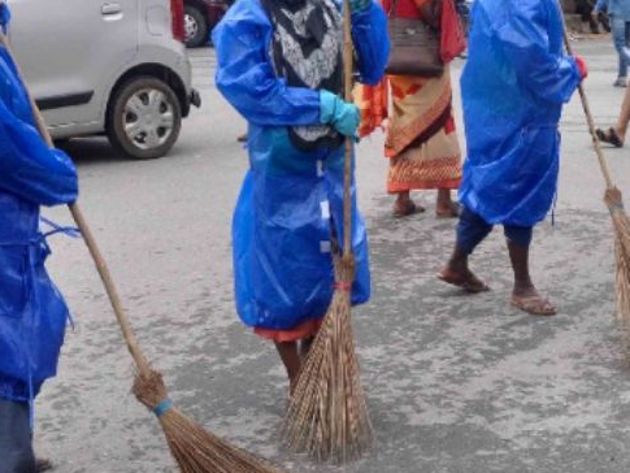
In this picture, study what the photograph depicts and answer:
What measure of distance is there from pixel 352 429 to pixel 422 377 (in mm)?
837

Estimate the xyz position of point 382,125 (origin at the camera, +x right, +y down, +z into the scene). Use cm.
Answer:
(41, -68, 828)

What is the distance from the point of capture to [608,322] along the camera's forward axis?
5.76 m

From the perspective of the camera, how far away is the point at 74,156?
1040cm

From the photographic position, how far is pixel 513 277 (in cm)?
646

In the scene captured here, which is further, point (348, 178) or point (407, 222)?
point (407, 222)

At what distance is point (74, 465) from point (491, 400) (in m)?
1.49

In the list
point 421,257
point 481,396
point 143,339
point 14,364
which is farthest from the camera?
point 421,257

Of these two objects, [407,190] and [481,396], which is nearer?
[481,396]

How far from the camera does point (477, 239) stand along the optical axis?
6.06 meters

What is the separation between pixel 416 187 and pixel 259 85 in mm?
3383

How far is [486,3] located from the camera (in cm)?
554

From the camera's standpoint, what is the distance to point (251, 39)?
14.3 feet

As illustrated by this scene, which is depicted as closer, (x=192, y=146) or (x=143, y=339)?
(x=143, y=339)

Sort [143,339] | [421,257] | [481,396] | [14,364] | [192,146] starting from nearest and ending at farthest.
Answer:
[14,364]
[481,396]
[143,339]
[421,257]
[192,146]

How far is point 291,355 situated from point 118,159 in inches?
225

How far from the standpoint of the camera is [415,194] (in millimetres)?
8492

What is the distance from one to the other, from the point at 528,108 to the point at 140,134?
195 inches

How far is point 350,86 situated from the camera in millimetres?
4485

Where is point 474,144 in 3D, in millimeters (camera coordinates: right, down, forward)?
(688, -394, 5835)

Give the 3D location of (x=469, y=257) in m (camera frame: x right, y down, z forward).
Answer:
(0.78, 0.11, 6.87)

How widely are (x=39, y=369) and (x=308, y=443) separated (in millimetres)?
980

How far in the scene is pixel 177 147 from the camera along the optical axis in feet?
35.0
